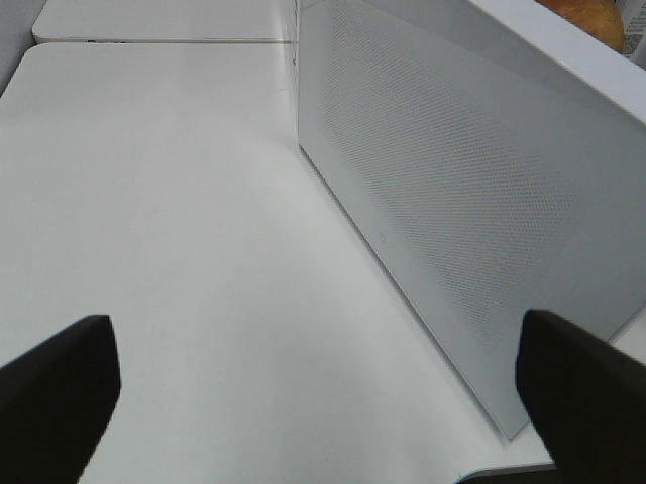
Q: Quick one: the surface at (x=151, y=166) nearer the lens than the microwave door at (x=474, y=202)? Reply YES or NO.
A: NO
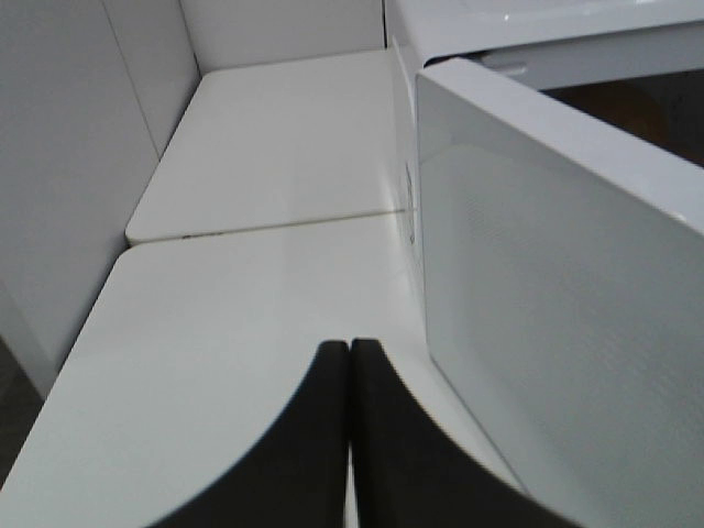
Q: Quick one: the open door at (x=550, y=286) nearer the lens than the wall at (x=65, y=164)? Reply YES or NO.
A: YES
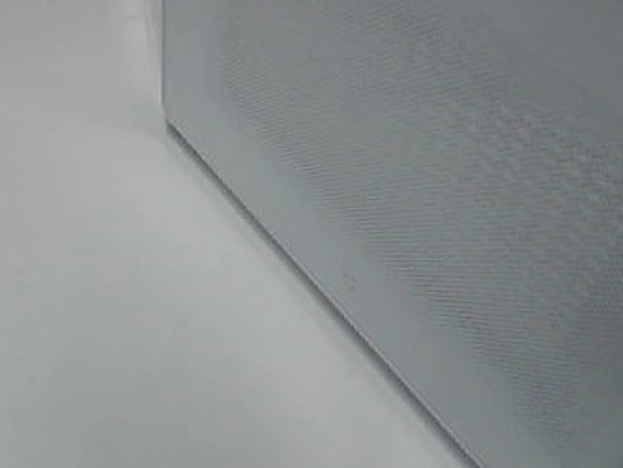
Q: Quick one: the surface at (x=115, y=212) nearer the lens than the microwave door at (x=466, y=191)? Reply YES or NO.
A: NO
